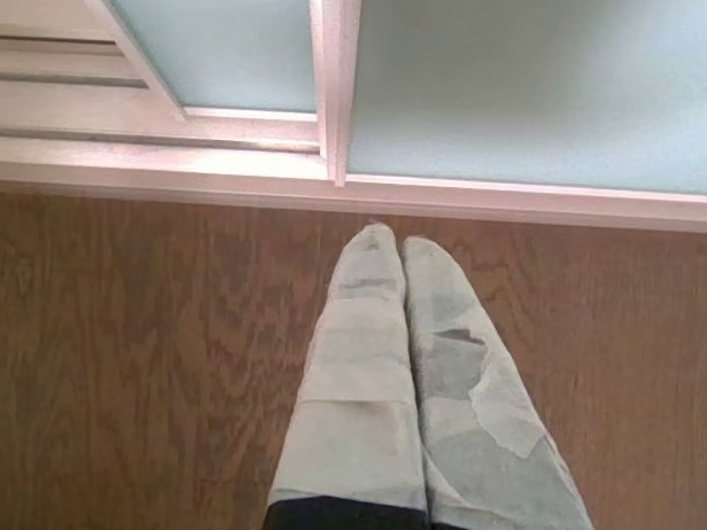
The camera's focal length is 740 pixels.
Pixel (507, 313) is how far from pixel (296, 239)? Use inches. approx. 7.2 inches
What's the as-the-crow-flies distance from pixel (278, 369) to pixel (556, 317)? Use inches. approx. 9.2 inches
Guess how far pixel (305, 174) is from the lens. Use inches. approx. 21.5 inches
